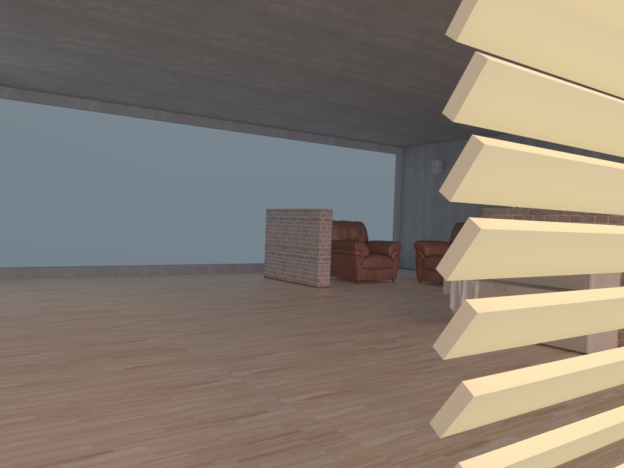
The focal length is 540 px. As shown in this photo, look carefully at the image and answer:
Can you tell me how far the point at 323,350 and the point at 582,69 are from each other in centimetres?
330

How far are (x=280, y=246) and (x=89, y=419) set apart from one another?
5721mm

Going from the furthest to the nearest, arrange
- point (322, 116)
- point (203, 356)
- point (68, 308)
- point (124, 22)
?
point (322, 116)
point (68, 308)
point (124, 22)
point (203, 356)

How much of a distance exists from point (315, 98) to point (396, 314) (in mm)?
3146

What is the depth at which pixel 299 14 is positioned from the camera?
4.17 m

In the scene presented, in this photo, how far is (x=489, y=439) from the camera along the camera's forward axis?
222 centimetres

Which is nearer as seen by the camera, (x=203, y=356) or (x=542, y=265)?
(x=542, y=265)

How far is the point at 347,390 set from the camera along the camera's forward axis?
2.80 metres

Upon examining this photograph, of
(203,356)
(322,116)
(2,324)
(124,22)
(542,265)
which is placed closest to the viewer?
(542,265)

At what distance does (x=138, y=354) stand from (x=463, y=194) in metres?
3.27

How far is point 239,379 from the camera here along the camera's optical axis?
2934 millimetres

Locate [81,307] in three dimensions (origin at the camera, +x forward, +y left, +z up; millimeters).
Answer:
(5040, 2151, -685)

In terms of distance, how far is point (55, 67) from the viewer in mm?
5953

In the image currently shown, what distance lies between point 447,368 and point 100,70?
4943mm

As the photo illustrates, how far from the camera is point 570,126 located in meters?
0.52

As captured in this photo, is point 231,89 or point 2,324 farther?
point 231,89

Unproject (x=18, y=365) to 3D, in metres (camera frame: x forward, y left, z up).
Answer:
(3.05, 1.66, -0.74)

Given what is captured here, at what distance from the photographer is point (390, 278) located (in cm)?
824

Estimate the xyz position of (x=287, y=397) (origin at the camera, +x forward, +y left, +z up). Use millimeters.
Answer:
(2668, 119, -805)

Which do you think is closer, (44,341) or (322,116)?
(44,341)

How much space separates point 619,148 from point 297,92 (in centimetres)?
636

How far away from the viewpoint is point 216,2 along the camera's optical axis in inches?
158

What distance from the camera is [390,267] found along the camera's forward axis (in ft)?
27.0
